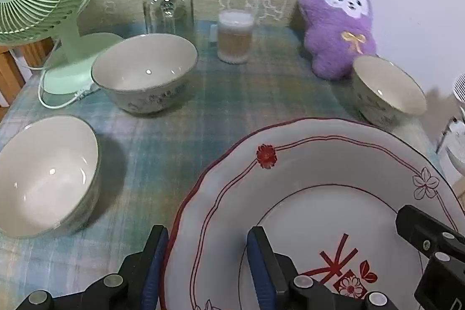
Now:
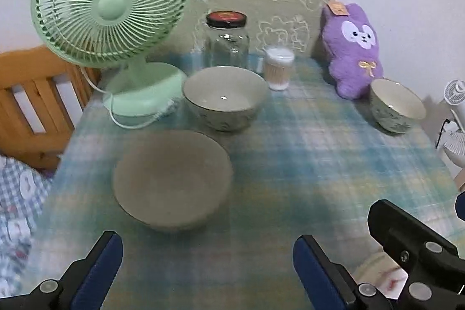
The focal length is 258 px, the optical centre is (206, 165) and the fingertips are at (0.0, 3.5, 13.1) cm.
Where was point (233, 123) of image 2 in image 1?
[141, 104]
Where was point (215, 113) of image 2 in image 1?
[115, 93]
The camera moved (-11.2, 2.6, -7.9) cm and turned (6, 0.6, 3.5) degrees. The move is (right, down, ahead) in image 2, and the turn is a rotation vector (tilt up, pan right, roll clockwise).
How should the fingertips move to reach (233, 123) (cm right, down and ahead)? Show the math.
Match in image 1: (141, 104)
Lens distortion: small
Corrected for the turn = (141, 104) rotated by (-6, -0.6, -3.5) degrees = (137, 136)
Disparity in x = 137 − 233 = -96 px
Pixels from centre = 137 − 206 = -69 px
Depth = (focal length × move right − pixels from centre × move ahead) ÷ disparity = (258 × (-11.2) − (-69) × (-7.9)) ÷ (-96) = (-2889.6 − 545.1) ÷ (-96) = -3434.7 ÷ (-96) = 35.8 cm
Right of the camera = (x − centre x) × depth ÷ focal length = (233 − 206) × 35.8 ÷ 258 = 3.7 cm
Down from the camera = (y − centre y) × depth ÷ focal length = (123 − 165) × 35.8 ÷ 258 = -5.8 cm
From the fingertips = (right, down, depth) − fingertips = (3.7, -5.8, 35.8) − (0.0, 3.5, 13.1) = (3.7, -9.3, 22.7) cm
Between the fingers? no
